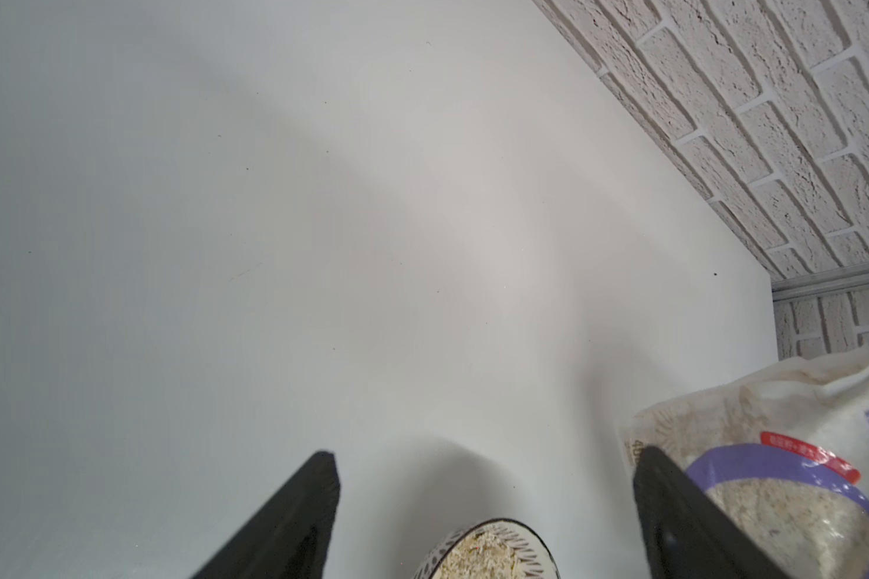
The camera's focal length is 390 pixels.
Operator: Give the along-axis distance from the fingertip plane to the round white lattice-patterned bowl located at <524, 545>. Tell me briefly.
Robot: Still 7.7 centimetres.
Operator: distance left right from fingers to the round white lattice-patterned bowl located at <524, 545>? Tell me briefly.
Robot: 2.1 centimetres right, roughly.
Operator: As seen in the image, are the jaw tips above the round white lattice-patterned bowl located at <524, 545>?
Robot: Yes.
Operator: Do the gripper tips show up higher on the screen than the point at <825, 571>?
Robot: Yes.
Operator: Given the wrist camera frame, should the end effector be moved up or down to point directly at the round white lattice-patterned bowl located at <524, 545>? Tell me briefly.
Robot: Go down.
